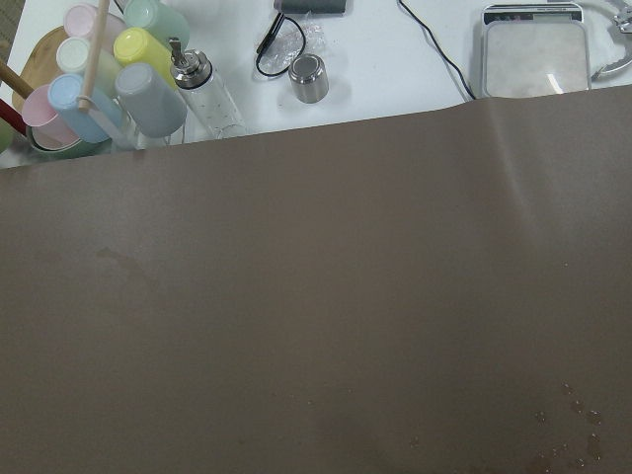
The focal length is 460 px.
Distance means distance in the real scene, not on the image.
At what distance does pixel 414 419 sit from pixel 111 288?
1.248 feet

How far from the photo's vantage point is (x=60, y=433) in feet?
1.657

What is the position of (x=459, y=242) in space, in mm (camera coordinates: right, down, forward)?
(157, 3, 504)

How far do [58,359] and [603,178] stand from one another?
0.652 m

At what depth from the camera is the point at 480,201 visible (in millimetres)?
517

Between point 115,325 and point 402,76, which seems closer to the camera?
point 115,325

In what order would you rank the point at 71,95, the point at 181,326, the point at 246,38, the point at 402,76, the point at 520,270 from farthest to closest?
the point at 246,38
the point at 402,76
the point at 71,95
the point at 181,326
the point at 520,270

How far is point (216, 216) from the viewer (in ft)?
1.867

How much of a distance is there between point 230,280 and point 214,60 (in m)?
0.458

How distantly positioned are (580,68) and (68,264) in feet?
2.398

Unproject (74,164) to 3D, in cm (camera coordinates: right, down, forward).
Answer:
(-33.6, -10.4, 63.6)

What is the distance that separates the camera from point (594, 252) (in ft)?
1.559

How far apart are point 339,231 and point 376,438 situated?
22.4 centimetres

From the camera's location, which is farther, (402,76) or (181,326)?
(402,76)

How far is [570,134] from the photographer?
0.526 metres

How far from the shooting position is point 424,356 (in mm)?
468

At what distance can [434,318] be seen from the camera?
18.89 inches

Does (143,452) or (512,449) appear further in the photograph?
(143,452)

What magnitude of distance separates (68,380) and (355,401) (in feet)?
1.080

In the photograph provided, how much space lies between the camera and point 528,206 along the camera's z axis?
50.4 cm

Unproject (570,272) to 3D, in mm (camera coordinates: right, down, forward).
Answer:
(261, 33, 473)

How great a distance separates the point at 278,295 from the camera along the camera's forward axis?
51.9 cm

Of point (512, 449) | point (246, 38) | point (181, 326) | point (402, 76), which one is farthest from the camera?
point (246, 38)
